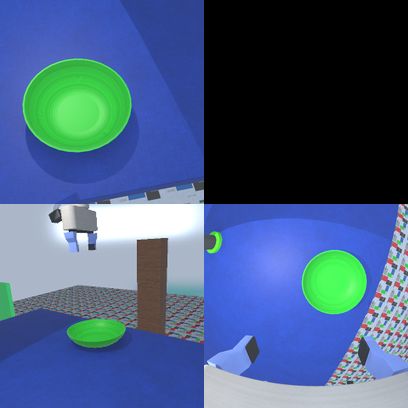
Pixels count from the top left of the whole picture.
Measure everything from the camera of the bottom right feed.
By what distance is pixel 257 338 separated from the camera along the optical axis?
0.48 metres

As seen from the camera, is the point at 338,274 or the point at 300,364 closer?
the point at 338,274

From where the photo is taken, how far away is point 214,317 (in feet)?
1.55

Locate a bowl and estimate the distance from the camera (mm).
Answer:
[334,281], 363 mm

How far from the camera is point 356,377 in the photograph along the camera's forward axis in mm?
1898

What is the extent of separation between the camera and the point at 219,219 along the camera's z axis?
299mm

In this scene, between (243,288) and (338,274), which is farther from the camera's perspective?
(243,288)

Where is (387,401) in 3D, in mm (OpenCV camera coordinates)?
(34, 42, 30)

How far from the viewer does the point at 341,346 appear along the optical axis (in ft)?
1.51

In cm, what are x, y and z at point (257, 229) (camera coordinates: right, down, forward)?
(-16.6, -25.4, 32.0)

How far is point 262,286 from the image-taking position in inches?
15.48

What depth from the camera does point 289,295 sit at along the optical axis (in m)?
0.40

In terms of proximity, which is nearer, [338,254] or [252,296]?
[338,254]

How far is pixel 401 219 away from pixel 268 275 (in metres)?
1.72

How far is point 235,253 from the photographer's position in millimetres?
353

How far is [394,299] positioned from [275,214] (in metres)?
1.63

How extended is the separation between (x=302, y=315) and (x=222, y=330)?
43.5 cm

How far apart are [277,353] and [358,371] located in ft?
6.53
